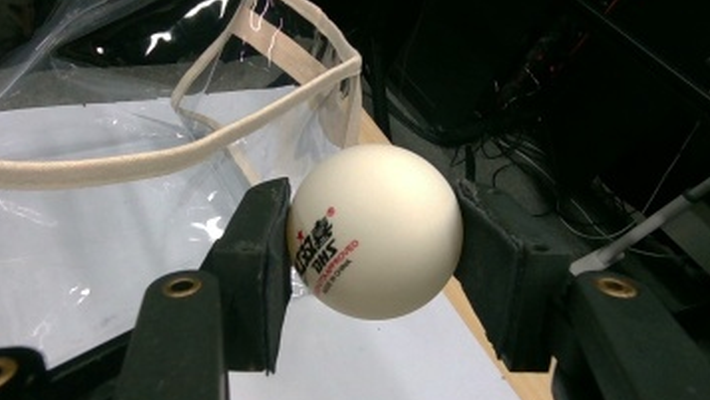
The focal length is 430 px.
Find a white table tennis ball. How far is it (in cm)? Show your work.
Position in the image: (374, 213)
Edge pixels: (289, 232), (462, 232)
Span in pixels = 462 - 289 = 173 px
Physical span ≈ 3.7 cm
Distance = focal length * physical span / span in pixels = 430 * 3.7 / 173 = 9.2 cm
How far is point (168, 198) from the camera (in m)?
0.388
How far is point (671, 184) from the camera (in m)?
1.439
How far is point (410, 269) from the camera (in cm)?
8.4
